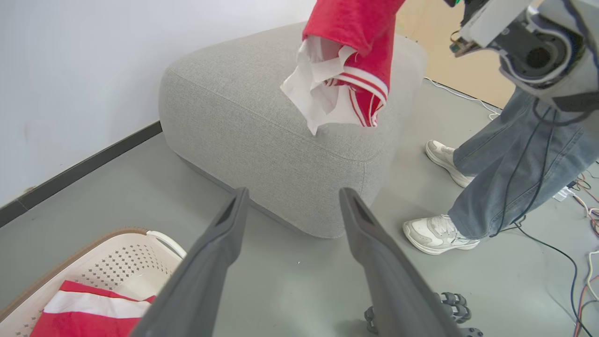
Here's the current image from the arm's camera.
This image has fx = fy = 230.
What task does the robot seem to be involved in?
It seems to be handling clothes or cloth items around a laundry basket.

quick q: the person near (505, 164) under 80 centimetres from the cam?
Yes

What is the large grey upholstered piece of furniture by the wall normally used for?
It is normally used for sitting on.

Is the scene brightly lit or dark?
Brightly lit

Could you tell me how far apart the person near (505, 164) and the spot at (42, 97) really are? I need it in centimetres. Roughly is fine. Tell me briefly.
Best guess: 113 centimetres.

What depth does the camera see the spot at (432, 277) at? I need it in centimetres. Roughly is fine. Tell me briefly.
65 centimetres from the camera.

